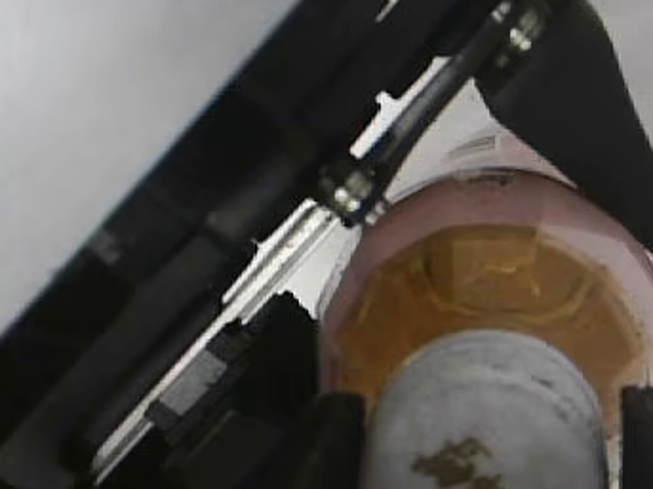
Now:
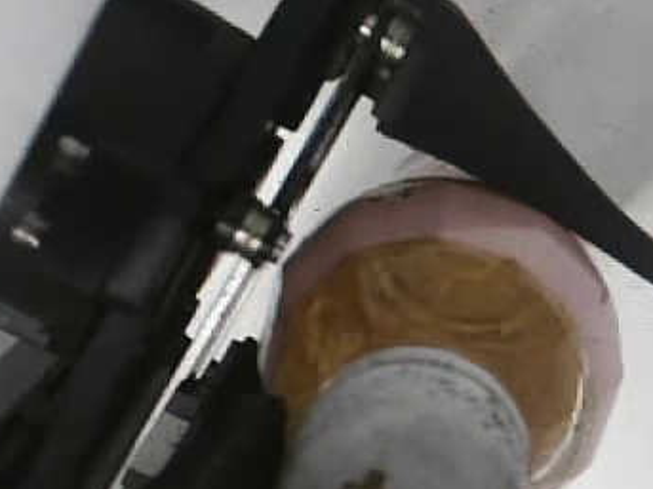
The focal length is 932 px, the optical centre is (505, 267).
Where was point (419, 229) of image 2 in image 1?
[518, 217]
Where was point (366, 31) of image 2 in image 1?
[497, 16]
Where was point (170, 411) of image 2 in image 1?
[210, 350]
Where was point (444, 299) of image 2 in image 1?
[530, 293]
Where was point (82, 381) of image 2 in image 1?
[145, 304]
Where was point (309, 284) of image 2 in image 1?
[394, 252]
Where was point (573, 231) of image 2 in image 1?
[650, 251]
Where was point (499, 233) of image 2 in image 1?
[589, 239]
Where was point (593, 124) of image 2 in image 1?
hidden
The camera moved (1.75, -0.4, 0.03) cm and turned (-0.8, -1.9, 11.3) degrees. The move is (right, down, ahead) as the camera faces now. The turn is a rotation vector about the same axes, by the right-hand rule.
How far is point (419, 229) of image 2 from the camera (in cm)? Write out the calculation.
Same point in image 1: (518, 217)
Lens distortion: small
With the camera's turn undone = (518, 217) rotated by (0.8, 1.9, -11.3) degrees = (537, 199)
Parallax in x = 537 - 419 = 118 px
Pixels from centre = 537 - 505 = 32 px
Depth = (focal length × move right - pixels from centre × move ahead) / parallax = (932 × 1.75 - 32 × 0.03) / 118 = (1631 - 0.96) / 118 = 1630.04 / 118 = 13.8 cm
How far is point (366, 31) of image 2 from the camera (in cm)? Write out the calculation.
Same point in image 1: (497, 16)
Lens distortion: small
With the camera's turn undone = (497, 16) rotated by (0.8, 1.9, -11.3) degrees = (477, 6)
Parallax in x = 477 - 366 = 111 px
Pixels from centre = 477 - 505 = -28 px
Depth = (focal length × move right - pixels from centre × move ahead) / parallax = (932 × 1.75 - (-28) × 0.03) / 111 = (1631 - (-0.84)) / 111 = 1631.84 / 111 = 14.7 cm
